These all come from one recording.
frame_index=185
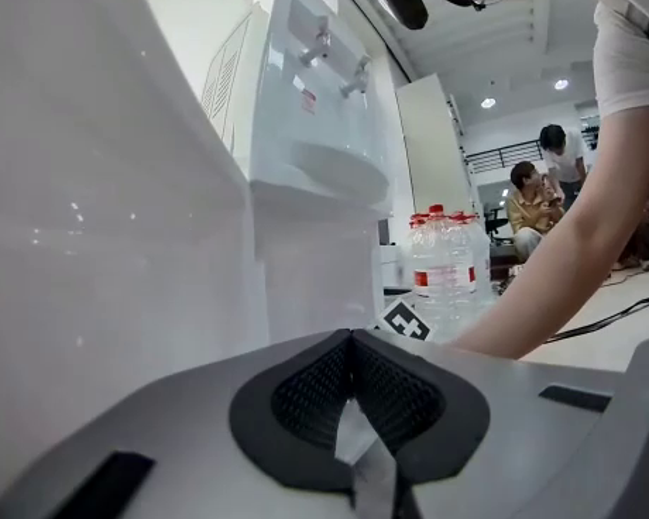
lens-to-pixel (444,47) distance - 162.0 centimeters
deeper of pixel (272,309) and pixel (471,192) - pixel (471,192)
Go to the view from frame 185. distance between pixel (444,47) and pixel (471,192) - 218.3 centimeters
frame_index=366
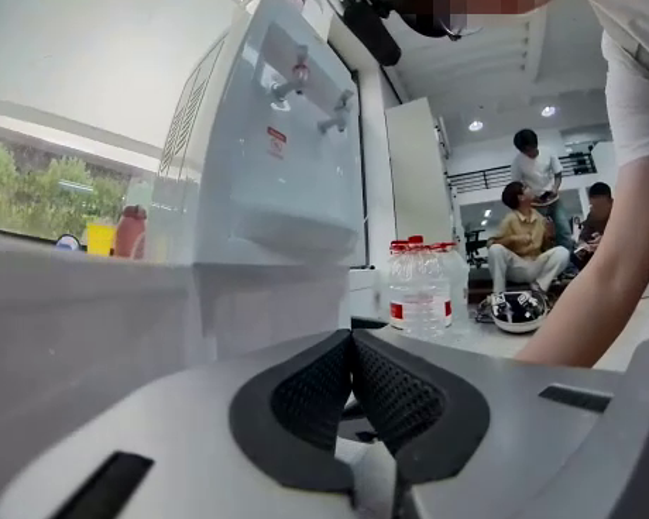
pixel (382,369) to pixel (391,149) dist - 187.0 centimeters
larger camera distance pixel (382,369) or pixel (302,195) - pixel (302,195)
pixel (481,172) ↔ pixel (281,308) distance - 784.2 centimeters
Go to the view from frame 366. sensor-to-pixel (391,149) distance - 158.3 centimeters
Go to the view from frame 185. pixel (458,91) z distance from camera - 218.8 centimeters
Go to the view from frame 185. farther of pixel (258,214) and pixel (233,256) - pixel (258,214)
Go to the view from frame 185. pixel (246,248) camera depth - 17.9 centimeters
